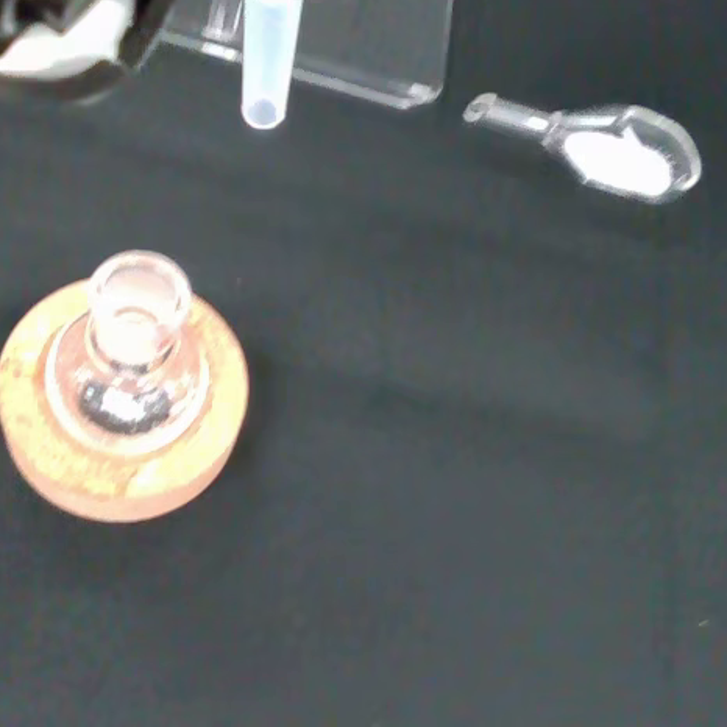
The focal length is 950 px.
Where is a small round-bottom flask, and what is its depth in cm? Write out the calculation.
Position in the image: (124, 372)
Edges: (16, 461), (230, 329)
Apparent span = √((230 − 16)² + (461 − 329)²) = 251 px
Actual span ≈ 8.0 cm
Depth = focal length × actual span ÷ apparent span = 950 × 8.0 ÷ 251 = 30.3 cm
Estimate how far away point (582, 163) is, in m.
0.430
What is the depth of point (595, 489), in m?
0.366
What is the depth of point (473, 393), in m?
0.370
